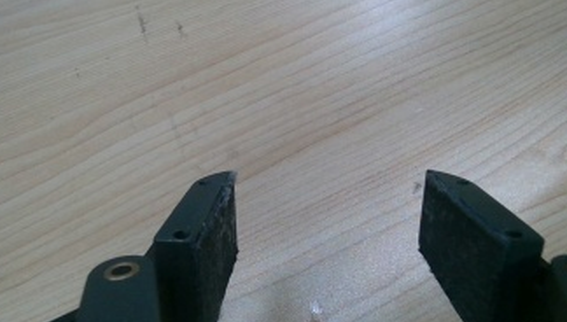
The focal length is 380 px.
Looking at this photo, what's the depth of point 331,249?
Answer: 5.6 in.
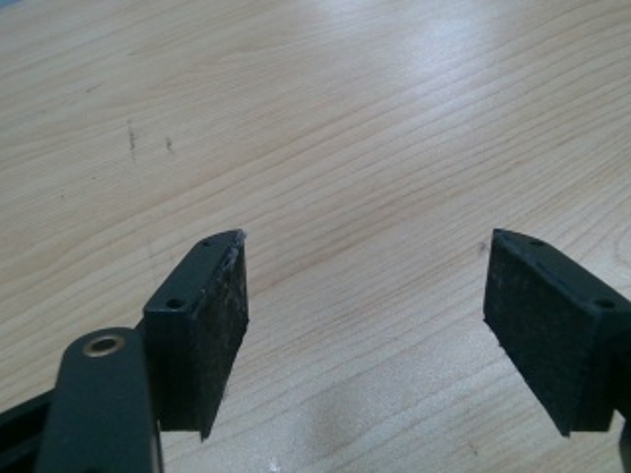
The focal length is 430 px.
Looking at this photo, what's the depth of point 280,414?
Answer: 5.8 in.
